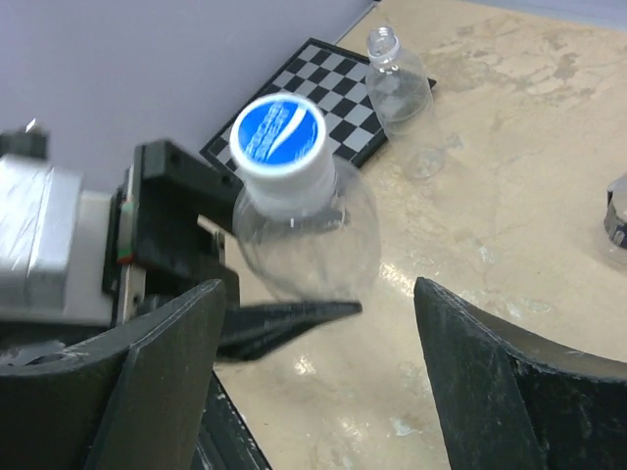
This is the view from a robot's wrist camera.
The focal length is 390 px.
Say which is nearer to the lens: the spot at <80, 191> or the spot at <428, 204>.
Going with the spot at <80, 191>.
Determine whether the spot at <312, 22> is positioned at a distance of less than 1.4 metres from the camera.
yes
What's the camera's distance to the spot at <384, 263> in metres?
Depth: 0.487 metres.
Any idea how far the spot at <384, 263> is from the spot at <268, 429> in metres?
roughly 0.242 metres
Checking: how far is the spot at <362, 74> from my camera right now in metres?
About 0.637 metres.
